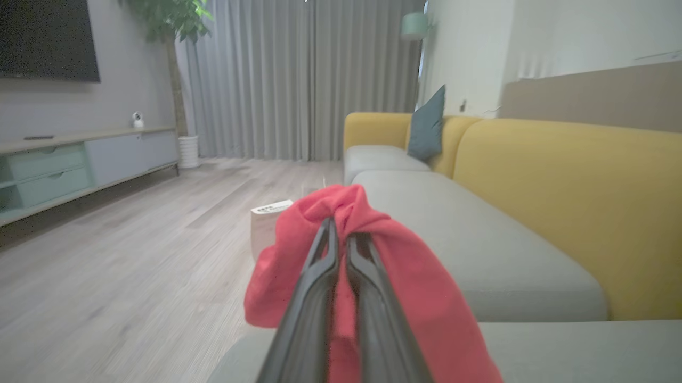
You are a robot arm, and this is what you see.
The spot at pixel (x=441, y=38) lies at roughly 2623 millimetres from the camera.
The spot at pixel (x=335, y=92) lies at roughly 3422 millimetres from the camera.
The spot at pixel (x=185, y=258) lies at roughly 1232 millimetres from the camera.
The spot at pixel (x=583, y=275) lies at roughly 609 millimetres from the camera.
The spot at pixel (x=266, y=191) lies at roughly 2244 millimetres from the camera.
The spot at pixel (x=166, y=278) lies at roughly 1089 millimetres from the camera.
